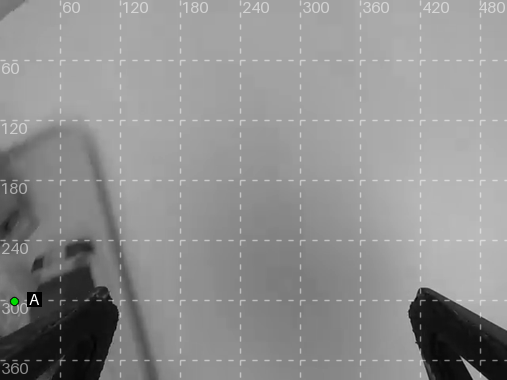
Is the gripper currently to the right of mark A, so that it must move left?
Yes
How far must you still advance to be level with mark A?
9.4 cm
